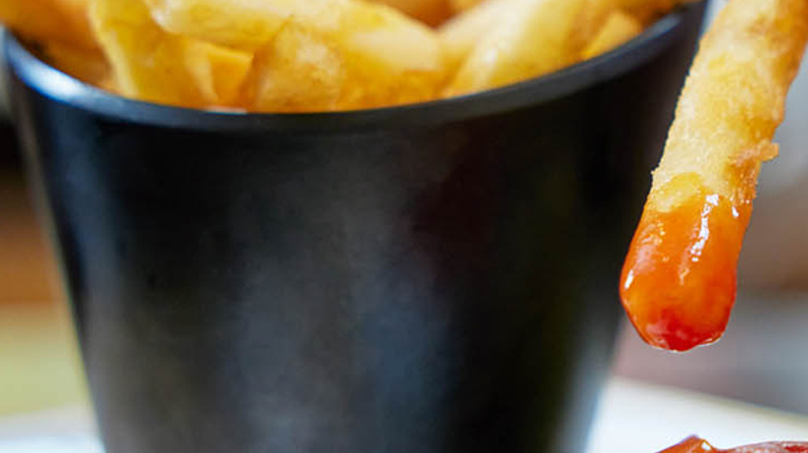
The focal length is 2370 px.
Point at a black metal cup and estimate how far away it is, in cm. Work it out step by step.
Pixel: (340, 305)
Opposite edges: (102, 424), (665, 132)
Apparent size = √((665 − 102)² + (424 − 132)²) = 634 px
True size ≈ 8.8 cm
Depth = focal length × true size ÷ apparent size = 2370 × 8.8 ÷ 634 = 32.9 cm
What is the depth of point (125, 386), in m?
0.34
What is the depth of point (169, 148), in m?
0.32
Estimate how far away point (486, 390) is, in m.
0.33
